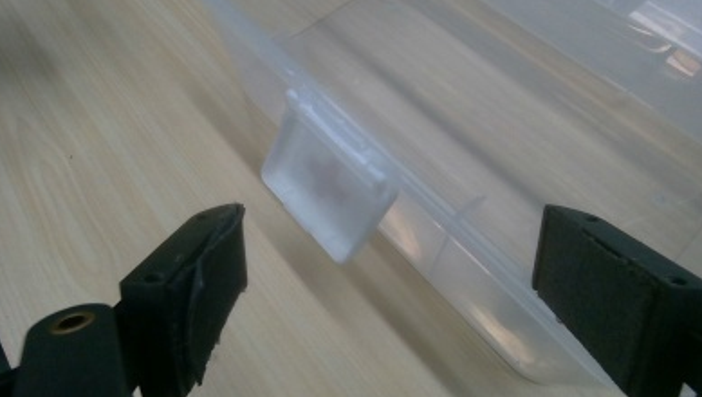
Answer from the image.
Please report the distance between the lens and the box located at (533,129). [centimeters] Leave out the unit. 27.7
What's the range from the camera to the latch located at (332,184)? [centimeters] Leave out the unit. 18.9
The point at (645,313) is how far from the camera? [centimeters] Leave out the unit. 6.7
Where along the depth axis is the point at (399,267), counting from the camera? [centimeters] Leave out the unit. 23.9
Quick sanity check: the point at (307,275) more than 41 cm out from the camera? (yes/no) no
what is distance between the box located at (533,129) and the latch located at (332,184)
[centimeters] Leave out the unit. 16.9
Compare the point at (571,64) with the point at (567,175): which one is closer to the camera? point at (567,175)
